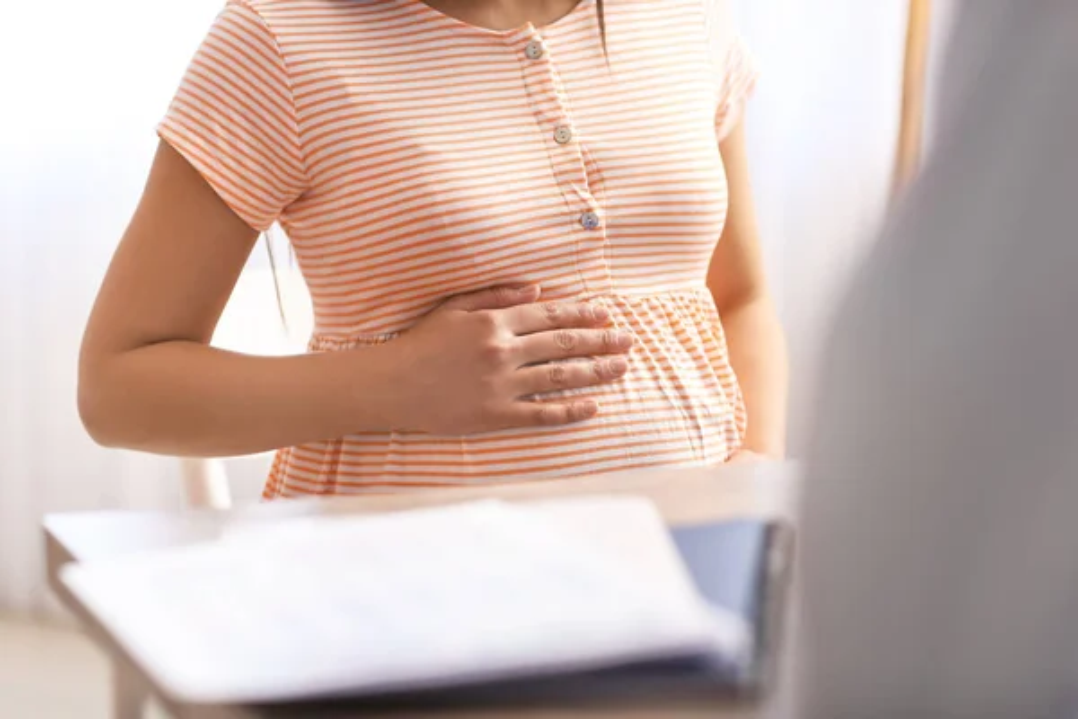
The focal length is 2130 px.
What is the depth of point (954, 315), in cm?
86.5
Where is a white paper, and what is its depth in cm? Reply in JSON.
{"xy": [403, 599], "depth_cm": 98.5}
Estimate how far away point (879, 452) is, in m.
0.881
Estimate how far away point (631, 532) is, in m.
1.046
